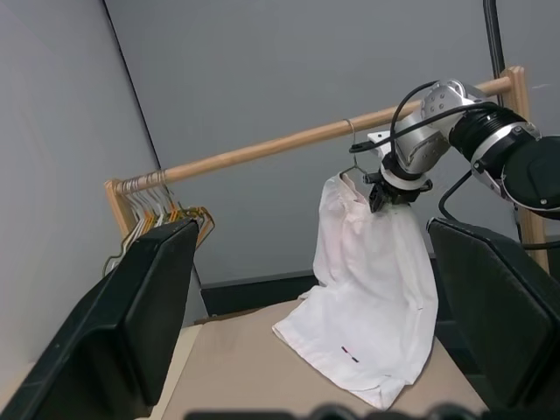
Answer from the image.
**Which is at a greater distance from the camera, the point at (424, 274) or the point at (361, 277)?**
The point at (361, 277) is the more distant one.

**Which is at a greater distance from the camera, the point at (422, 399) or the wooden rail at (289, 140)?**
The wooden rail at (289, 140) is the more distant one.

**Which is at a greater distance from the camera, the point at (423, 184) or the point at (537, 393)?**
The point at (423, 184) is the more distant one.

**Range to the shorts at (373, 289)?**
Around 571 millimetres.

**Please determine how far apart the point at (423, 184) and the wooden rail at (289, 140) are.**
228 millimetres or so.

